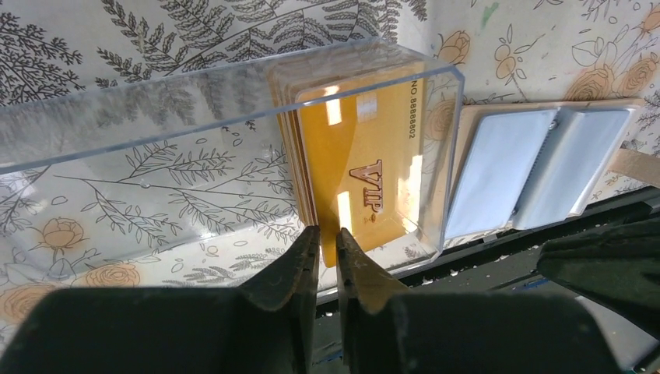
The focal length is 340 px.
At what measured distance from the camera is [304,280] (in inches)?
3.54

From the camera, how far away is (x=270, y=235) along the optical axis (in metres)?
0.207

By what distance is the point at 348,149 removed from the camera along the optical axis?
130mm

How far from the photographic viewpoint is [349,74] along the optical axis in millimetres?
122

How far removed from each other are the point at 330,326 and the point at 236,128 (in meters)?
0.189

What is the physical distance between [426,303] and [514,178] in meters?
0.234

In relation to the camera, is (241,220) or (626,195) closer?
(241,220)

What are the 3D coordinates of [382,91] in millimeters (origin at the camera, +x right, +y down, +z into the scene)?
(19, -36, 123)

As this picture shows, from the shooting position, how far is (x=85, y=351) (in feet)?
0.099

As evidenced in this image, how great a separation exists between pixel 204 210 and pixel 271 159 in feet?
0.153

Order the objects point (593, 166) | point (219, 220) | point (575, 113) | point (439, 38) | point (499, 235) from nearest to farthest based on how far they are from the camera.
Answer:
1. point (439, 38)
2. point (219, 220)
3. point (575, 113)
4. point (593, 166)
5. point (499, 235)

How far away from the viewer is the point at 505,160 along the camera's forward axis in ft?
0.722

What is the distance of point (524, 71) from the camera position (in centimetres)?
19.6

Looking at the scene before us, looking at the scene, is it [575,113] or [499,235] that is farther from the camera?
[499,235]

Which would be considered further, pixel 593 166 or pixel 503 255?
pixel 503 255

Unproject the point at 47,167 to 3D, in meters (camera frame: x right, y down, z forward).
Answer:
(-0.127, -0.010, 0.147)

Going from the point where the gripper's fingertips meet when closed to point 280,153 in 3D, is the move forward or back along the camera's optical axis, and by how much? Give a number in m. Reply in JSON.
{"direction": "forward", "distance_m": 0.028}

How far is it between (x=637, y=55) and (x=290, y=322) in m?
0.279

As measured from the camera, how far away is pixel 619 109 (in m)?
0.228

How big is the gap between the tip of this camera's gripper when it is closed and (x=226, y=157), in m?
0.065

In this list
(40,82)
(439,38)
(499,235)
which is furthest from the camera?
(499,235)

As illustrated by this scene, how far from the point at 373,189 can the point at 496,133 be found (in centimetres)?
10.6

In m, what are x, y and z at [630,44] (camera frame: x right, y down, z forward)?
(0.187, -0.092, 0.208)

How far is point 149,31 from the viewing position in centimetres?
13.1

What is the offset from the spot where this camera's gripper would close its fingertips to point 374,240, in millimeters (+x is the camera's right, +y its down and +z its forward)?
(23, 5, 13)

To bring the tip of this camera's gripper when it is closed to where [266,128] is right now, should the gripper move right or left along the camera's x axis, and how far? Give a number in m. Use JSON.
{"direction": "left", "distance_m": 0.030}
